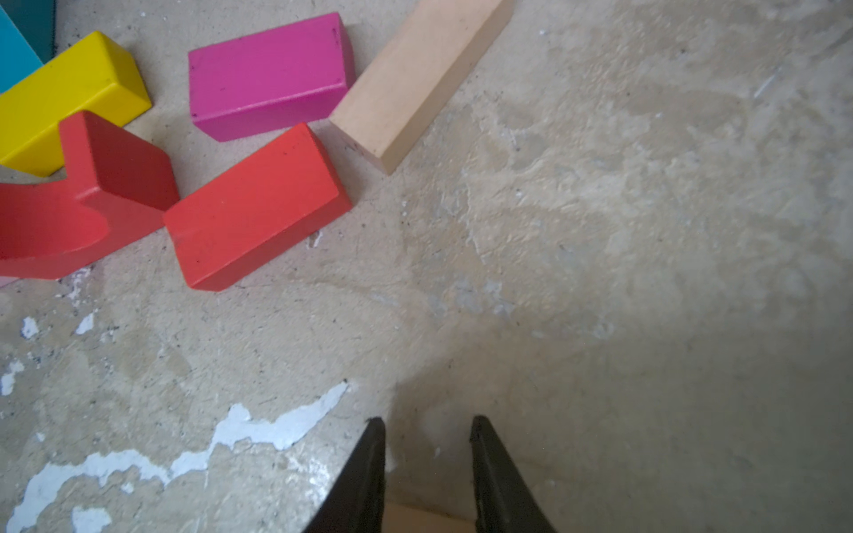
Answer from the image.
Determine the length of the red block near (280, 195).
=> About 2.4 inches
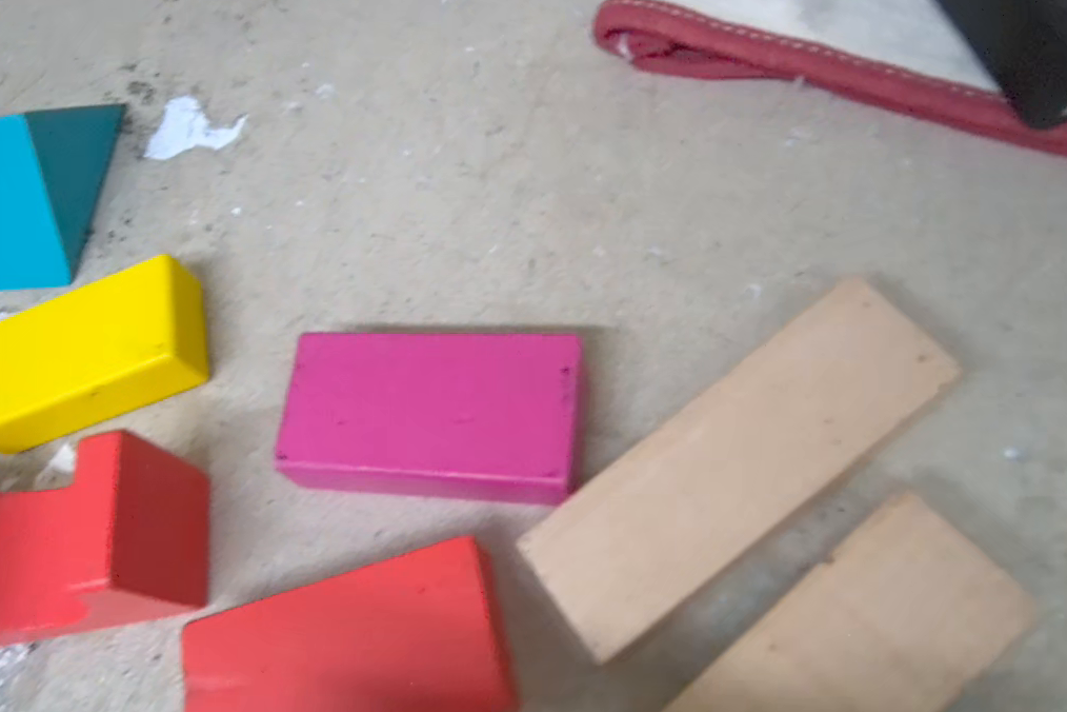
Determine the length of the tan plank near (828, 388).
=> About 3.0 inches
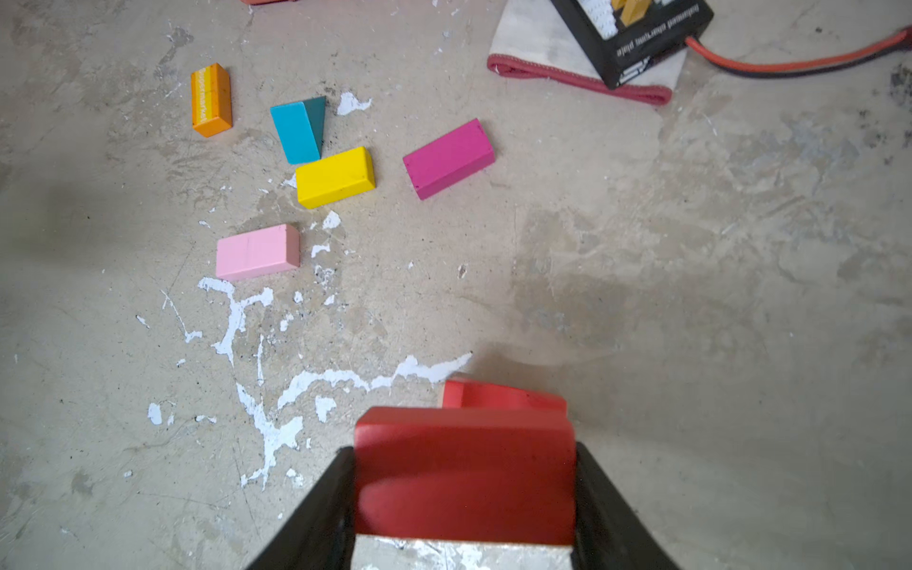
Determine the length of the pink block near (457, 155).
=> About 2.3 inches
